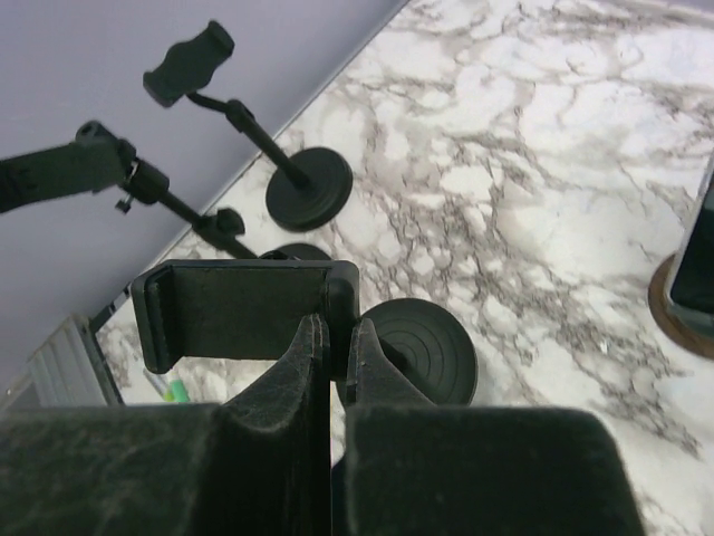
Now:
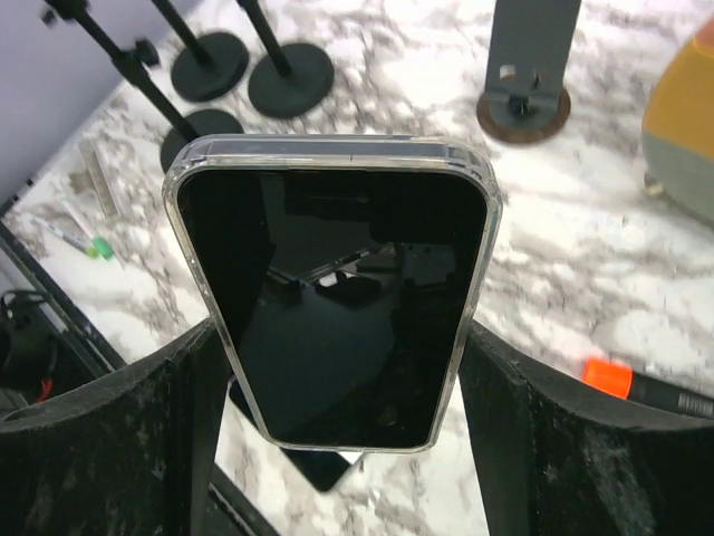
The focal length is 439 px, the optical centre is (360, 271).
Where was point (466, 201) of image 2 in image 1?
moved
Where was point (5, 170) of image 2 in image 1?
[105, 280]
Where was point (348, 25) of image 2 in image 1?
[472, 149]
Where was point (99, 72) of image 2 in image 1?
[199, 180]
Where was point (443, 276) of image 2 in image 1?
moved
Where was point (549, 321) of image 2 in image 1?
out of view
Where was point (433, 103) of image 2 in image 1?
[583, 273]
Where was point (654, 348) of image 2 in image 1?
out of view
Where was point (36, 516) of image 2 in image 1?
on the gripper
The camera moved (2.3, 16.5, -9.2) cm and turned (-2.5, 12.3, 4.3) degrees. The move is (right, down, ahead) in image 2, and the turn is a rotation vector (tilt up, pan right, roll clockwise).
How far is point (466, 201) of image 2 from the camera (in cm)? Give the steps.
In image 1: it moved, so can't triangulate
Depth ≈ 9.4 cm
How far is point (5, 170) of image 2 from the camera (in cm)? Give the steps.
In image 1: (105, 280)
Lens distortion: small
With the camera's turn undone = (105, 280) rotated by (2.5, -12.3, -4.3) degrees = (-40, 287)
Disparity in y = 287 - 170 = 117 px
Pixels from centre = 287 - 271 = 16 px
Depth = (focal length · move down - pixels from centre · move ahead) / disparity = (439 · 16.5 - 16 · (-9.2)) / 117 = (7243.5 - (-147.2)) / 117 = 7390.7 / 117 = 63.2 cm
